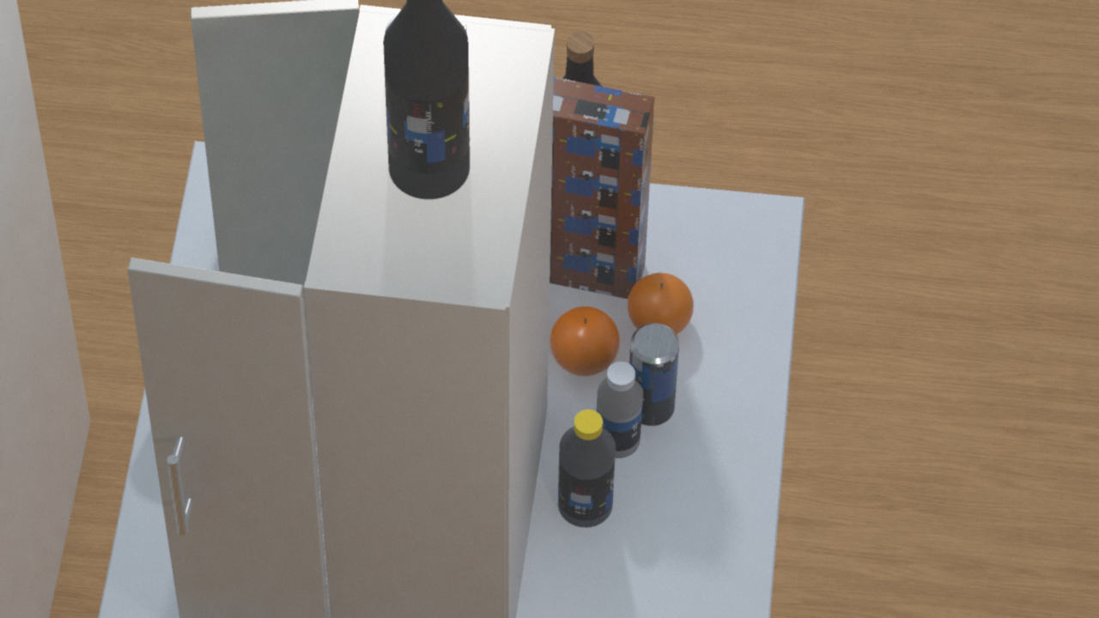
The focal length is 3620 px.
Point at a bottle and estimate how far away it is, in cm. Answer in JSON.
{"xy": [622, 408], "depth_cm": 390.7}
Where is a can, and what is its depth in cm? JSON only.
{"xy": [655, 370], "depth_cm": 391.3}
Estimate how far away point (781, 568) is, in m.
4.674
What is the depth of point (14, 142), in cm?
412.0
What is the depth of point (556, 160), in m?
3.921
